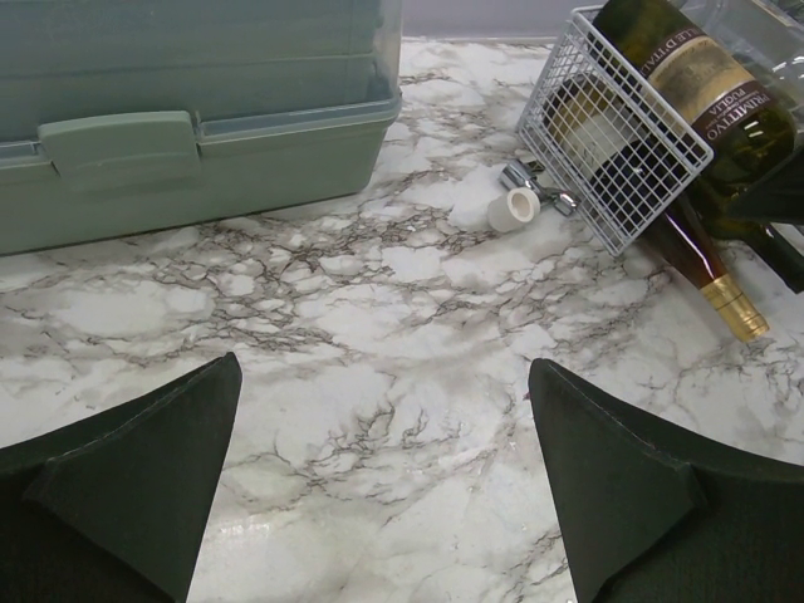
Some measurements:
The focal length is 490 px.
Query: Please determine how far apart the wine rack seen at x=582, y=53 and the bottle seen at x=607, y=147 are. Answer in centimetres. Round it.
Result: 9
Query: From where this photo was taken, how far away is the small white cylinder? Answer in centimetres. Round it.
Result: 48
Query: Is the small white cylinder's width under 1 centimeter? Write 1 for yes and 0 for no.
Result: 0
